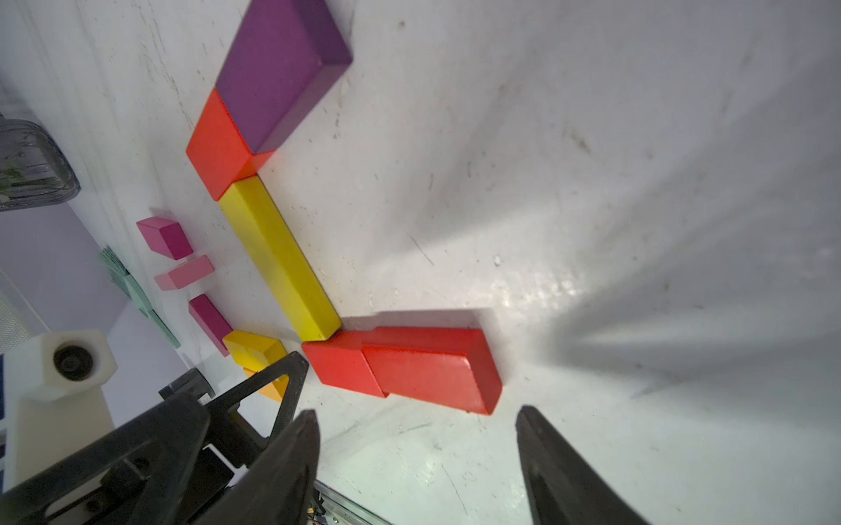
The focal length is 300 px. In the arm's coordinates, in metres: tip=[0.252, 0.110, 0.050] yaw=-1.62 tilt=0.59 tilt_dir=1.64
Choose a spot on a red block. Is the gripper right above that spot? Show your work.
Red block: at (433, 365)
Where the gripper would land: (453, 370)
Gap right in the image: about -0.008 m
Gap up in the image: about -0.002 m
Image right, in the arm's axes = (cos(yaw), sin(yaw)) = (cos(-1.62), sin(-1.62)) = (-0.049, -0.999)
Image up, in the arm's axes = (-sin(yaw), cos(yaw)) = (0.999, -0.049)
Move = gap right * image right + gap up * image up = -0.008 * (-0.049, -0.999) + (-0.002) * (0.999, -0.049) = (-0.002, 0.008) m
New position = tip + move = (0.252, 0.110) + (-0.002, 0.008) = (0.250, 0.118) m
Length of the move = sqrt((-0.002)^2 + 0.008^2) = 0.008 m
Lined up (within 0.02 m)? 0.008 < 0.02, so yes
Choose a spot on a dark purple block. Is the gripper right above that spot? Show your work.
Dark purple block: at (287, 59)
Where the gripper would land: (453, 370)
Gap right in the image: about -0.062 m
Gap up in the image: about 0.096 m
Image right, in the arm's axes = (cos(yaw), sin(yaw)) = (cos(-1.62), sin(-1.62)) = (-0.049, -0.999)
Image up, in the arm's axes = (-sin(yaw), cos(yaw)) = (0.999, -0.049)
Move = gap right * image right + gap up * image up = -0.062 * (-0.049, -0.999) + 0.096 * (0.999, -0.049) = (0.099, 0.057) m
New position = tip + move = (0.252, 0.110) + (0.099, 0.057) = (0.351, 0.167) m
Length of the move = sqrt(0.099^2 + 0.057^2) = 0.114 m
Lined up (within 0.02 m)? 0.114 >= 0.02, so no
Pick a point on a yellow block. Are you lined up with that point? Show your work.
Yellow block: at (255, 219)
Where the gripper would land: (453, 370)
Gap right in the image: about -0.113 m
Gap up in the image: about 0.031 m
Image right, in the arm's axes = (cos(yaw), sin(yaw)) = (cos(-1.62), sin(-1.62)) = (-0.049, -0.999)
Image up, in the arm's axes = (-sin(yaw), cos(yaw)) = (0.999, -0.049)
Move = gap right * image right + gap up * image up = -0.113 * (-0.049, -0.999) + 0.031 * (0.999, -0.049) = (0.037, 0.111) m
New position = tip + move = (0.252, 0.110) + (0.037, 0.111) = (0.289, 0.221) m
Length of the move = sqrt(0.037^2 + 0.111^2) = 0.117 m
Lined up (within 0.02 m)? 0.117 >= 0.02, so no
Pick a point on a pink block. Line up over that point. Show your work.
Pink block: at (162, 232)
Where the gripper would land: (453, 370)
Gap right in the image: about -0.271 m
Gap up in the image: about -0.016 m, after correcting for the viewing angle (in raw pixels, the point is above the landing spot)
Image right, in the arm's axes = (cos(yaw), sin(yaw)) = (cos(-1.62), sin(-1.62)) = (-0.049, -0.999)
Image up, in the arm's axes = (-sin(yaw), cos(yaw)) = (0.999, -0.049)
Move = gap right * image right + gap up * image up = -0.271 * (-0.049, -0.999) + (-0.016) * (0.999, -0.049) = (-0.003, 0.272) m
New position = tip + move = (0.252, 0.110) + (-0.003, 0.272) = (0.249, 0.382) m
Length of the move = sqrt((-0.003)^2 + 0.272^2) = 0.272 m
Lined up before moving (within 0.02 m)? 0.272 >= 0.02, so no
